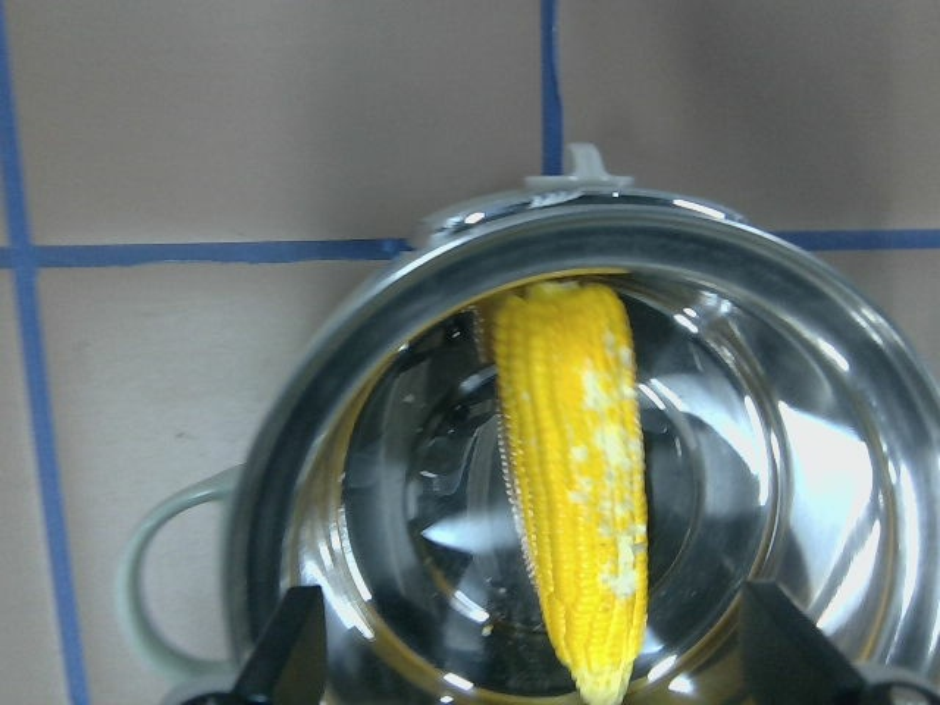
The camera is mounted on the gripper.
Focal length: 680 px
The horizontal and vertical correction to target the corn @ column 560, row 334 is 19 mm to the right and 55 mm up.
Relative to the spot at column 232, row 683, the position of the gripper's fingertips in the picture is higher.
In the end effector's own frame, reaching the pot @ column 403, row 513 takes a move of 45 mm to the left, 30 mm down and 142 mm forward.
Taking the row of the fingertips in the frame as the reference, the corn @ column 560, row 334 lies above it.
